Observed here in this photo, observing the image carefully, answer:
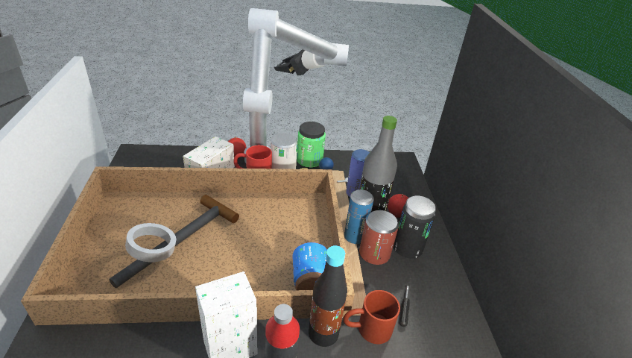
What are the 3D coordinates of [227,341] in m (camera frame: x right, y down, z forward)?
(-0.149, 0.274, 0.708)

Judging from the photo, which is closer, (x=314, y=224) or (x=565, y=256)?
(x=565, y=256)

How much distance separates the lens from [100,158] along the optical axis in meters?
1.238

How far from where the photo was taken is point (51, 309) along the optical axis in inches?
30.05

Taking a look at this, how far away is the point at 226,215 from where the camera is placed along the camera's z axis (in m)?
1.026

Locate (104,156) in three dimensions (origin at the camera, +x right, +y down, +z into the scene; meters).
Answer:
(-0.640, -0.067, 1.270)

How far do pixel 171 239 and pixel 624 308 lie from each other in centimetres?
81.8

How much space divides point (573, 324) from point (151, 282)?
0.797 meters

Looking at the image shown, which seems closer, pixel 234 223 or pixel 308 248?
pixel 308 248

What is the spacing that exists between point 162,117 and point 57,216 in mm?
1696

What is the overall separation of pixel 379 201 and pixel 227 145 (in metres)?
0.456

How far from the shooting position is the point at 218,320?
0.662m

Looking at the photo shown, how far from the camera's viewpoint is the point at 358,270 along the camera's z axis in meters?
0.951

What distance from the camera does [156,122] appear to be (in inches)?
100.22

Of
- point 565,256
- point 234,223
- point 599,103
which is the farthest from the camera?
point 234,223

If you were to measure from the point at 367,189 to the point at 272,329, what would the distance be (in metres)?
0.417

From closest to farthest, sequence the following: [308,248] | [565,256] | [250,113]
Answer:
[565,256] < [308,248] < [250,113]

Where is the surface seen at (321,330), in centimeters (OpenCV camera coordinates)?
(1.0, 27.8, 76.8)

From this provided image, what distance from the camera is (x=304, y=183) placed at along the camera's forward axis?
1.127 meters

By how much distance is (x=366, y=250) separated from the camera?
952 mm

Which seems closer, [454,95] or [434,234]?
[434,234]

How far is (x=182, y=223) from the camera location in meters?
1.021

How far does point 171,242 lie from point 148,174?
24.9cm
